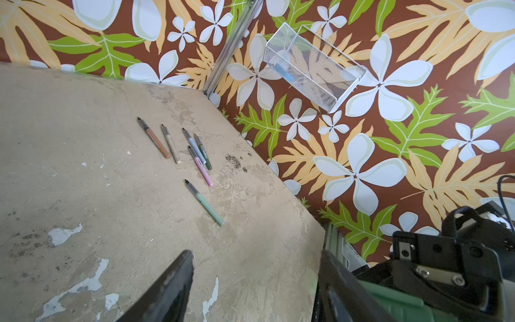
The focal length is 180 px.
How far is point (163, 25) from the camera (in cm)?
49.9
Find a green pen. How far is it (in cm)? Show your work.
Pixel: (194, 190)
Endpoints: (185, 179), (223, 225)
Apparent size = sqrt((223 - 185)^2 + (225 - 179)^2) = 60 px
True size ≈ 12.2 cm
Distance from the camera = focal length * true size / apparent size = 180 * 12.2 / 60 = 36.6 cm
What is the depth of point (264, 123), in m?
0.738
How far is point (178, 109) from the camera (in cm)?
55.6
